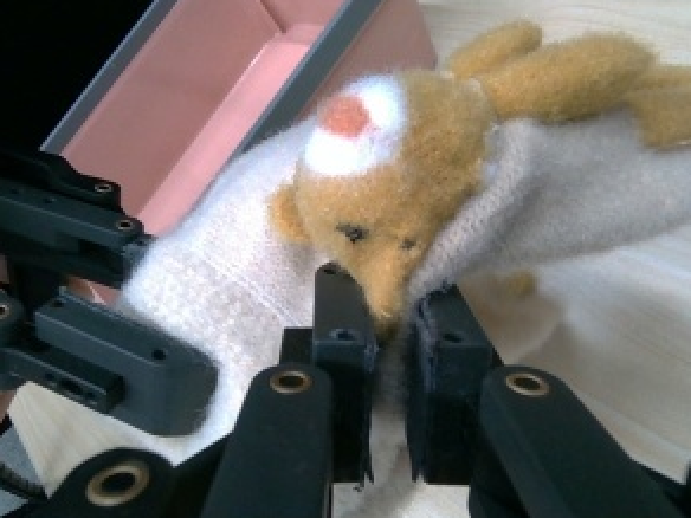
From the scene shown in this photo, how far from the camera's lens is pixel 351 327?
7.6cm

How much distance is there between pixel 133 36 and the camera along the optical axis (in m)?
0.359

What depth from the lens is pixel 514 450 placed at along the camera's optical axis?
2.13 inches

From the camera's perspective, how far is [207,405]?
4.95 inches

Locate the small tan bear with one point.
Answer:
(394, 178)

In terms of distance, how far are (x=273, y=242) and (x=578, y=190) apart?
5.8 cm

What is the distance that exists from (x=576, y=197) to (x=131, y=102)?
0.361 metres

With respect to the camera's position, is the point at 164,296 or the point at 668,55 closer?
the point at 164,296

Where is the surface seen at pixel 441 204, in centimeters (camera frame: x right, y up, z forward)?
(1.6, 0.9, 8.7)

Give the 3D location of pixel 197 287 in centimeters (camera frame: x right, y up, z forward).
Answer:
(-3.3, -0.6, 11.2)

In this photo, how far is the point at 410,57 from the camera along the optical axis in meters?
0.302

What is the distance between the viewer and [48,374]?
4.40 inches

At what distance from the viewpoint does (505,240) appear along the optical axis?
91 millimetres

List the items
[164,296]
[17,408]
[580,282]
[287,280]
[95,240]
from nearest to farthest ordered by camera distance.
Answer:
[287,280]
[164,296]
[95,240]
[580,282]
[17,408]

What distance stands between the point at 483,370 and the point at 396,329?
1.9 centimetres

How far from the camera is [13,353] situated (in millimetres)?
108

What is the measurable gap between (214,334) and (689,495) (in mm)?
91

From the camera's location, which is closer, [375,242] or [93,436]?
[375,242]
